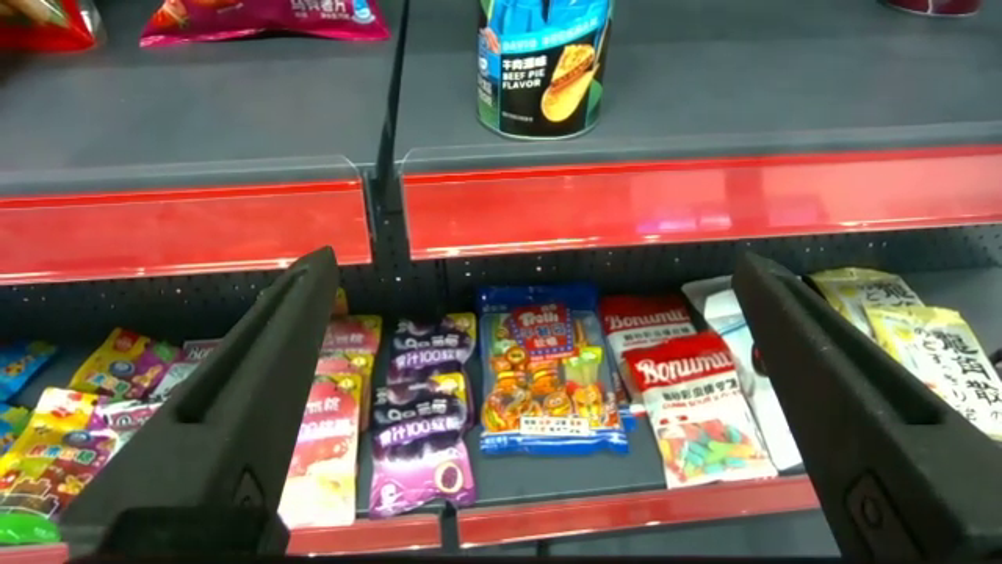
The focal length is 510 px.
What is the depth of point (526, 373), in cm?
60.7
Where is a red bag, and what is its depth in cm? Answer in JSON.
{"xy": [43, 24], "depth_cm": 35.0}
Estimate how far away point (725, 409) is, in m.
0.58
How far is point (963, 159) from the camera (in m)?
0.25
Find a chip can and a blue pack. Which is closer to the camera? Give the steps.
Chip can: pixel (544, 36), depth ~ 22.0 cm
Blue pack: pixel (551, 409), depth ~ 57.6 cm
Depths: 22.0 < 57.6
Closer: chip can
